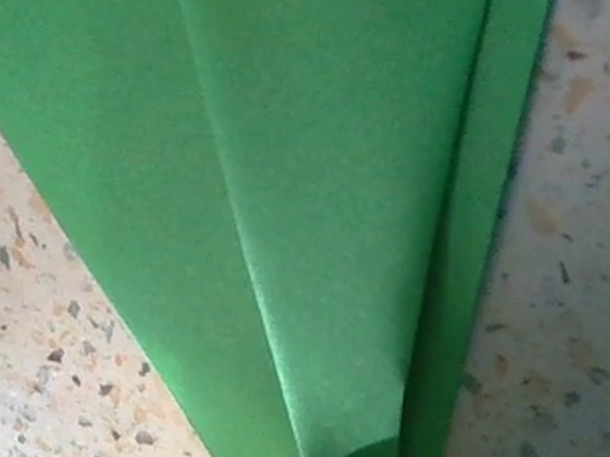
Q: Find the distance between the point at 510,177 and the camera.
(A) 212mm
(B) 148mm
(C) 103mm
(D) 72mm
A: (D)
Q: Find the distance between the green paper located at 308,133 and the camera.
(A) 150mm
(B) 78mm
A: (B)
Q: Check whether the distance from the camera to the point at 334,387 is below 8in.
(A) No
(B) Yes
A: (B)
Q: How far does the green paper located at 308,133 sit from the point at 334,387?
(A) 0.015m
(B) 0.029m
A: (B)
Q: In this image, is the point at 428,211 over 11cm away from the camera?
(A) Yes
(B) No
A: (B)
